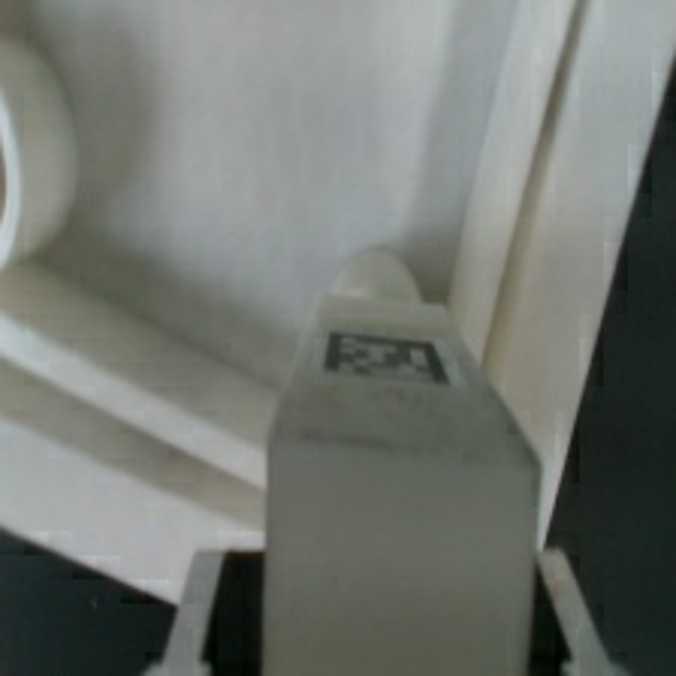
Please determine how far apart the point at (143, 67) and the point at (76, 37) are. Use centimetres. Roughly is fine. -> 2
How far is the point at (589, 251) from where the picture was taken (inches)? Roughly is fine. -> 5
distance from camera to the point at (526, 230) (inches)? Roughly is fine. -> 5
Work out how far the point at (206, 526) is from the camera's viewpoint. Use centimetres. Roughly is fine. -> 14
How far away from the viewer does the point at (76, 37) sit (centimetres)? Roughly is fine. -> 14
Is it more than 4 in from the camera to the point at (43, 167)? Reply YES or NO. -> YES.
